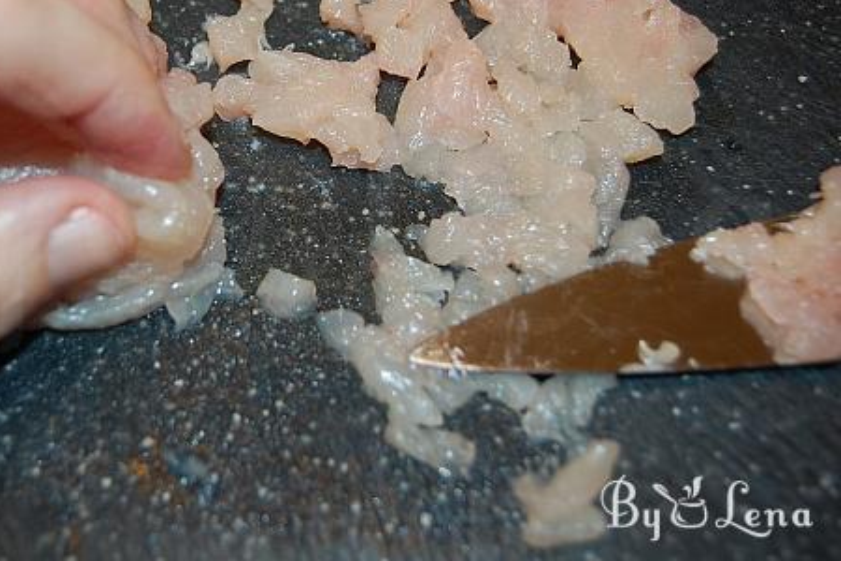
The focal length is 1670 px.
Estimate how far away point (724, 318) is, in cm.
32.0
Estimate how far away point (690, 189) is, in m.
0.349
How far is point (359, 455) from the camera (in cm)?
31.4
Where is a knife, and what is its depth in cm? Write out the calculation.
Position in the image: (610, 322)
Opposite edges: (415, 348), (737, 311)
Apparent size = sqrt((737 - 415)^2 + (348 - 311)^2) = 324 px
Physical size ≈ 6.2 cm
Distance from the camera = focal length * physical size / apparent size = 1670 * 6.2 / 324 = 32.0 cm
